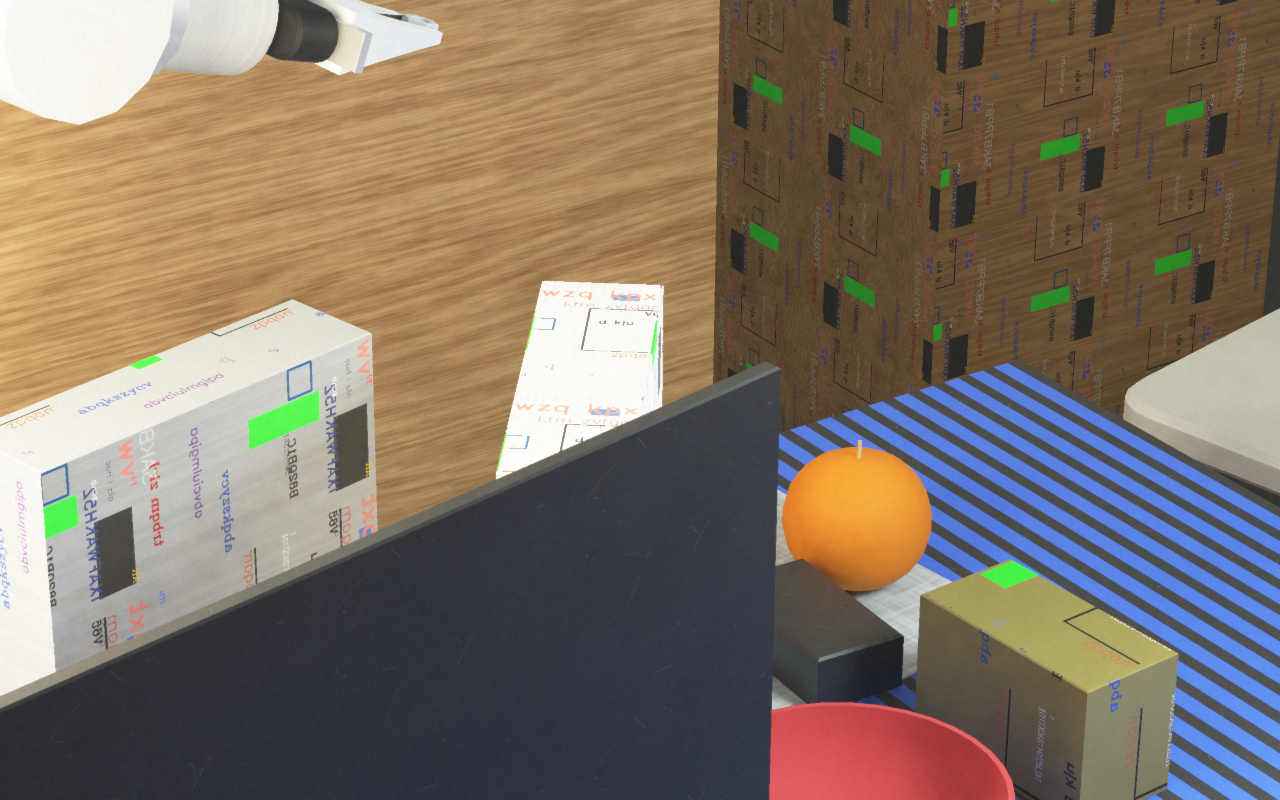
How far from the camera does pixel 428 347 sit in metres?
2.393

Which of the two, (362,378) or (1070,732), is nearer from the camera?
(362,378)

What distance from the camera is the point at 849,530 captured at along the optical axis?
6.253 ft

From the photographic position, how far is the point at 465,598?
3.951 ft

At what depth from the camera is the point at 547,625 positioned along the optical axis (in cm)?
124.0

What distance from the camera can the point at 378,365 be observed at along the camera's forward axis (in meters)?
2.374

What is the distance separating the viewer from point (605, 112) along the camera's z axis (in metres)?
2.403

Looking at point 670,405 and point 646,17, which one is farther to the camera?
point 646,17

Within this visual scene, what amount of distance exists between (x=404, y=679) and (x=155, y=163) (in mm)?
1071

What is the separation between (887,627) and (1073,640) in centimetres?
13.3

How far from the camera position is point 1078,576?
6.462ft

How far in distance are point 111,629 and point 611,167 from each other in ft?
3.254

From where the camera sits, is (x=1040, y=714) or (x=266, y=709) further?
(x=1040, y=714)

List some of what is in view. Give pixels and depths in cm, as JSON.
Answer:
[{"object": "box", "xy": [1048, 685], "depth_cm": 172.5}]

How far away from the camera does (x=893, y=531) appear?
190.9 centimetres

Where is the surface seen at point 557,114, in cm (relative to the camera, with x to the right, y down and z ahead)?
(-5.6, -19.2, 238.1)

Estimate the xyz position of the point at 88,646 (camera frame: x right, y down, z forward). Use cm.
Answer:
(-23.1, 10.3, 148.1)

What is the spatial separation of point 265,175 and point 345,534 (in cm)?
72.4
